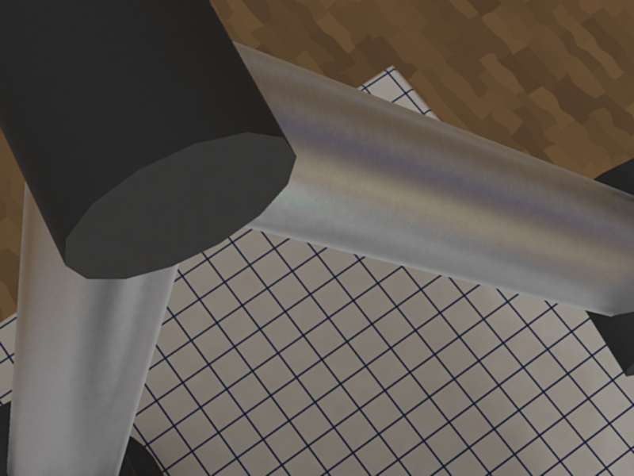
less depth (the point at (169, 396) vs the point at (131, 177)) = point at (131, 177)
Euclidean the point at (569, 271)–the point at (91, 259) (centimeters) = 19.4
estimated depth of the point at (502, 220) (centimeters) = 41.6
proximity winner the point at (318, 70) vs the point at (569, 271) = point at (569, 271)
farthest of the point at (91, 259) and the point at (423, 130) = point at (423, 130)
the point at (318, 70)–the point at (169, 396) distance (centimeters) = 88.6
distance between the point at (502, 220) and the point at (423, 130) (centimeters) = 4.5
